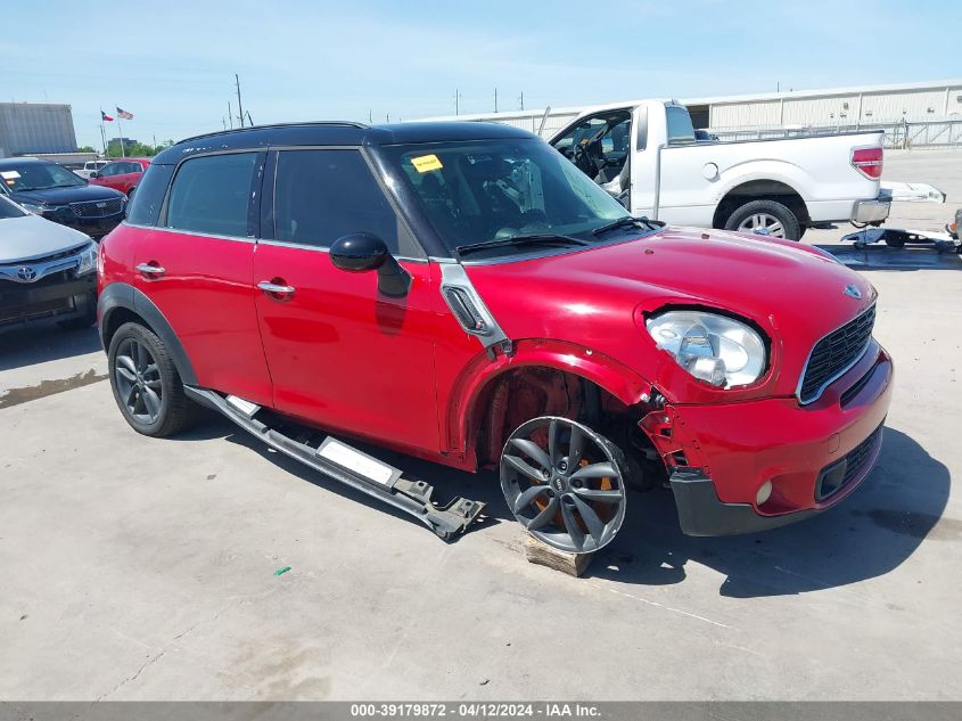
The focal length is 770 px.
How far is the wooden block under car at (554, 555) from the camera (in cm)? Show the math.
Edges: (523, 544), (588, 566)
Real size ≈ 29.0 cm
Size in the image = √((588 − 523)² + (566 − 544)²) = 69 px
Distance from the camera = focal length × real size / size in the image = 770 × 29.0 / 69 = 323.6 cm
